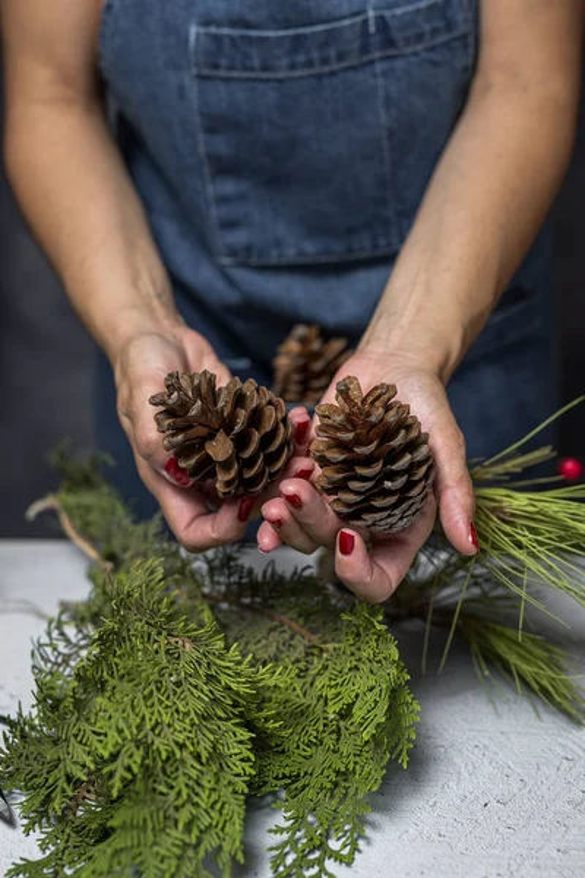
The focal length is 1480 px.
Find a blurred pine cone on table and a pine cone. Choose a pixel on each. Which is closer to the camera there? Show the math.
Blurred pine cone on table: pixel (307, 365), depth ≈ 92.0 cm
Pine cone: pixel (372, 457), depth ≈ 67.7 cm
Comparison: 67.7 < 92.0
Closer to the camera: pine cone
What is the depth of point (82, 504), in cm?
91.0
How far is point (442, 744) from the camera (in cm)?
71.3
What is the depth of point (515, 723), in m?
0.73
